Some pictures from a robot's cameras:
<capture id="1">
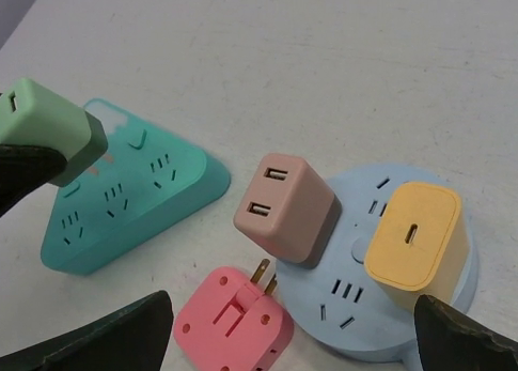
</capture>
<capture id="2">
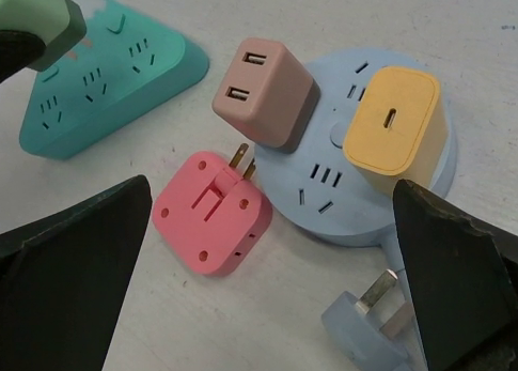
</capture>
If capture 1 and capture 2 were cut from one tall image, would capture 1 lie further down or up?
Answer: up
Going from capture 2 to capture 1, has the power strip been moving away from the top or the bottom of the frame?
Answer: the top
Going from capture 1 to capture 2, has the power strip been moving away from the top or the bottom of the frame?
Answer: the bottom
